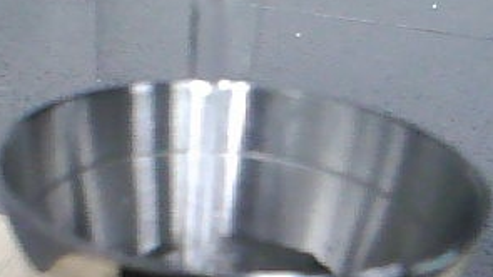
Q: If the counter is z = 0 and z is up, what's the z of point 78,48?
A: 0 millimeters.
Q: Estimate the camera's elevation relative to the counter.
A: 186 millimeters.
